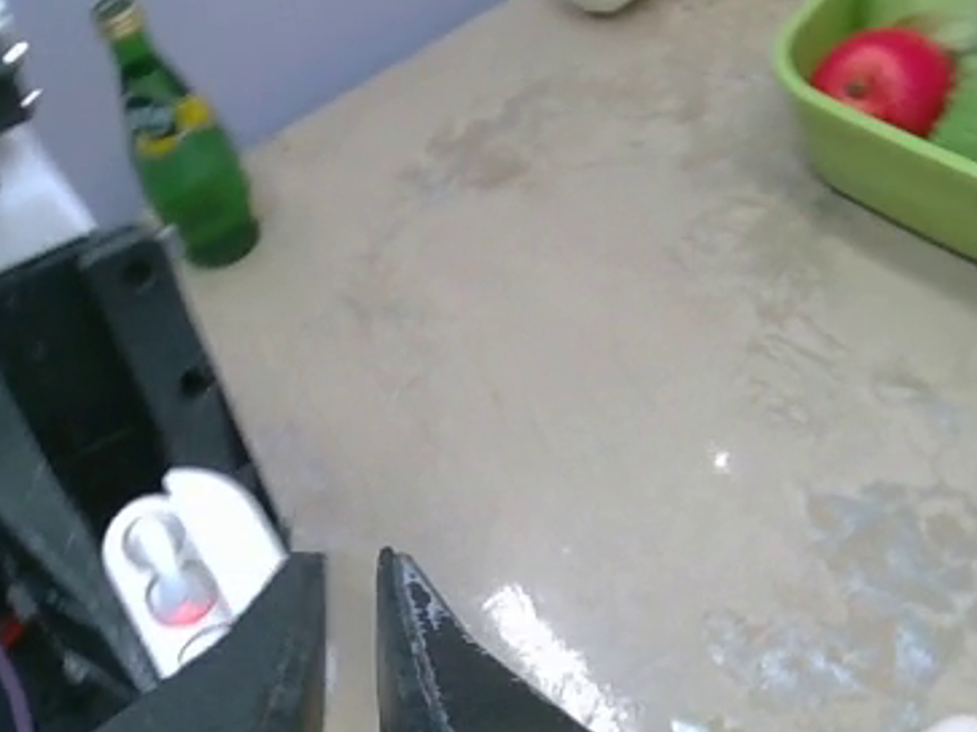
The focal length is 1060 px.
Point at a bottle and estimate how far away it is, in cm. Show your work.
Position in the image: (189, 173)
Endpoints: (131, 144), (211, 113)
Span in pixels = √((211 − 131)² + (144 − 113)²) = 86 px
Physical span ≈ 5.3 cm
Depth = focal length × physical span ÷ span in pixels = 1060 × 5.3 ÷ 86 = 65.3 cm
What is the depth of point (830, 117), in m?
0.561
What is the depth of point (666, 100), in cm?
71.2
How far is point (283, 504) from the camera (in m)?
0.596
